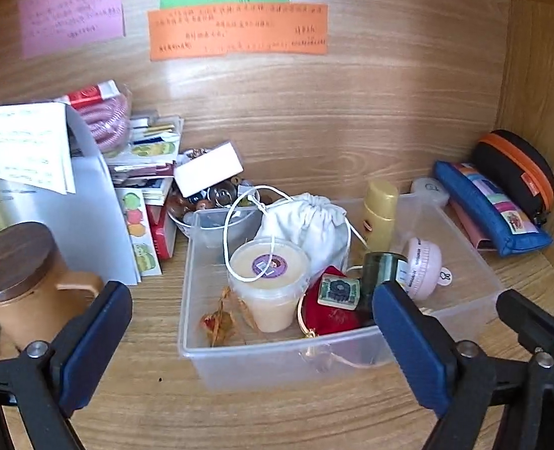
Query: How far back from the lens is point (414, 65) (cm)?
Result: Estimated at 35.0 centimeters.
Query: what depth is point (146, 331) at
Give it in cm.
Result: 26.7 centimeters or so.
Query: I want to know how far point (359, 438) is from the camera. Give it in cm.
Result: 19.1 centimeters or so.
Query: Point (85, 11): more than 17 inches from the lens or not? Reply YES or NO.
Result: NO
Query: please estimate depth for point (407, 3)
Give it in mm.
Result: 295 millimeters from the camera.
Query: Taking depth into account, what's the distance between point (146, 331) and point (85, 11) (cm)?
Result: roughly 36.0 centimeters
